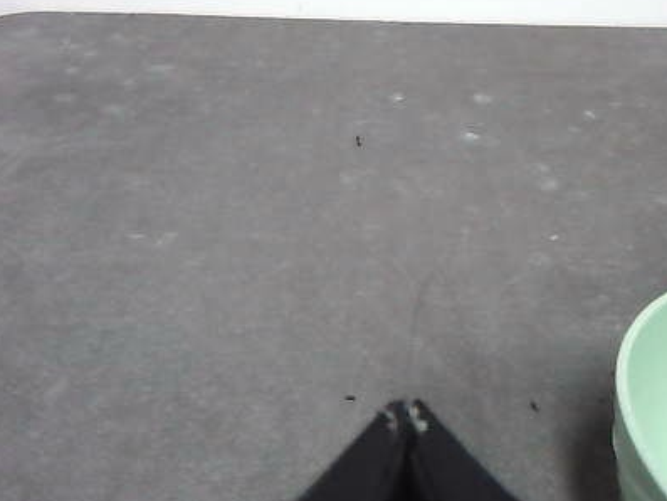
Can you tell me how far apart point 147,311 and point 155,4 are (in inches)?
19.29

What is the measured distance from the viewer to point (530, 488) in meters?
0.266

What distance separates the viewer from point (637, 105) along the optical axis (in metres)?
0.575

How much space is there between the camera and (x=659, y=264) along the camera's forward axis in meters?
0.386

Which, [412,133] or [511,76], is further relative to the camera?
[511,76]

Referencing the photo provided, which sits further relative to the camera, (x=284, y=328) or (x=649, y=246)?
(x=649, y=246)

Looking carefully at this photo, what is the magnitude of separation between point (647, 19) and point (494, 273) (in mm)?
499

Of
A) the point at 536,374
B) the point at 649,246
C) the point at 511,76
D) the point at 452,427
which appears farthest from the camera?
the point at 511,76

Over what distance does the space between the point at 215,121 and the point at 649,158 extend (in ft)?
0.975

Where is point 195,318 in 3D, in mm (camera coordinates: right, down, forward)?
(-62, 31, 355)

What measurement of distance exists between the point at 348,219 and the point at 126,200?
128 mm

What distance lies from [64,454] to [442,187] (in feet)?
0.869

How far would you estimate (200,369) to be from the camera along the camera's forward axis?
12.80 inches

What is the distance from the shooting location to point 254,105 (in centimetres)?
57.4

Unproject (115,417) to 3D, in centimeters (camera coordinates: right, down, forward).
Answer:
(-8.4, 6.5, 30.2)

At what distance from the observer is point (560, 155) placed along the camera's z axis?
1.637 feet

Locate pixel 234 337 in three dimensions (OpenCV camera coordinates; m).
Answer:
(-0.044, 0.038, 0.342)

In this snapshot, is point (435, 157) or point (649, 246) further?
point (435, 157)

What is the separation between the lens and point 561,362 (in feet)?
1.058

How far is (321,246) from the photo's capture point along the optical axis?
0.406m

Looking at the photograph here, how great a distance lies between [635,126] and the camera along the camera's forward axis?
0.540 m

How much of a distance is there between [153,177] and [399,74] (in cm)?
24.6

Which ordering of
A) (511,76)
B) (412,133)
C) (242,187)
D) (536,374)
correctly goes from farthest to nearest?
(511,76)
(412,133)
(242,187)
(536,374)
